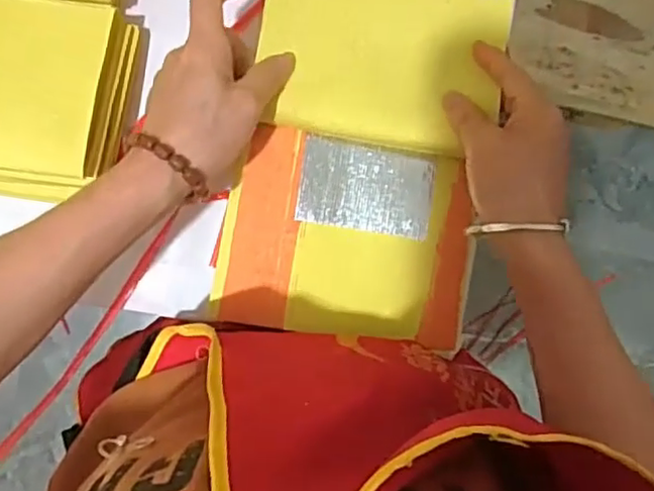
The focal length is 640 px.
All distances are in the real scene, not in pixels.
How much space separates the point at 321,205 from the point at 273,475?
0.700 ft

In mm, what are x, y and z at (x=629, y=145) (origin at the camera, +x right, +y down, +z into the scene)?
(685, -226, 1423)

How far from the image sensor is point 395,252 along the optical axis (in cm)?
41.3

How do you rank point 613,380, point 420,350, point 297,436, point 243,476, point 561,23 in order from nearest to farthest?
1. point 243,476
2. point 297,436
3. point 613,380
4. point 420,350
5. point 561,23

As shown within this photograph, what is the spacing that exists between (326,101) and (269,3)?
0.071 m

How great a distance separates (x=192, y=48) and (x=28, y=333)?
167mm

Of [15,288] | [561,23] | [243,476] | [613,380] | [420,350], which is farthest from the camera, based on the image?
[561,23]

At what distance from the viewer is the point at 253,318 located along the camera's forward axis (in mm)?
404

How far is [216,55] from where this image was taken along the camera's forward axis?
0.341 m

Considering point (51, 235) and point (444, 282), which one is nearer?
point (51, 235)

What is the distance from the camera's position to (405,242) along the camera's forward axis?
41.3cm

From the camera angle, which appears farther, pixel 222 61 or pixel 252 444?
pixel 222 61

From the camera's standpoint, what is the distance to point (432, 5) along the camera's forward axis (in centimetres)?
40.5

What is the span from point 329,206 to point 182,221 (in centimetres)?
10.9

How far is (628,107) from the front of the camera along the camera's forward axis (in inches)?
51.46

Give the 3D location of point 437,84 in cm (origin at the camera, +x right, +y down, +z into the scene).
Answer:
(7.2, -10.5, 40.8)

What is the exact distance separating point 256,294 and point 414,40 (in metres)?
0.193

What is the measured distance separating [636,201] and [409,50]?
1165 millimetres

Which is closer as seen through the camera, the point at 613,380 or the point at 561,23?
the point at 613,380

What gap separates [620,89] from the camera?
1300 mm

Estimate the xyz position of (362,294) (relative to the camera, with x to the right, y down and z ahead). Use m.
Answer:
(0.023, 0.031, 0.411)

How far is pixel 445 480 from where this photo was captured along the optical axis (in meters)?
0.248

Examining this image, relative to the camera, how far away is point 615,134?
137.2 centimetres
